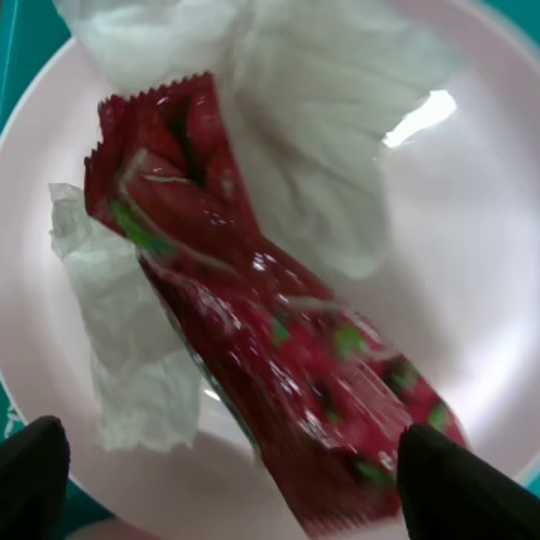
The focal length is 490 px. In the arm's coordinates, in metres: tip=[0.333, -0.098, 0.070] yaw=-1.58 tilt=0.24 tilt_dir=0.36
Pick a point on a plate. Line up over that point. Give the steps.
Plate: at (498, 302)
Where the gripper would land: (236, 407)
Error right in the picture ~ 0.076 m
Error up in the picture ~ 0.013 m
Picture right, in the arm's axes = (cos(yaw), sin(yaw)) = (cos(-1.58), sin(-1.58)) = (-0.009, -1.000)
Picture up, in the arm's axes = (-sin(yaw), cos(yaw)) = (1.000, -0.009)
Move = error right * picture right + error up * picture up = 0.076 * (-0.009, -1.000) + 0.013 * (1.000, -0.009) = (0.012, -0.076) m
New position = tip + move = (0.333, -0.098) + (0.012, -0.076) = (0.345, -0.174) m
Length of the move = sqrt(0.012**2 + (-0.076)**2) = 0.077 m
Lined up to begin with (within 0.02 m)? 0.077 >= 0.02, so no
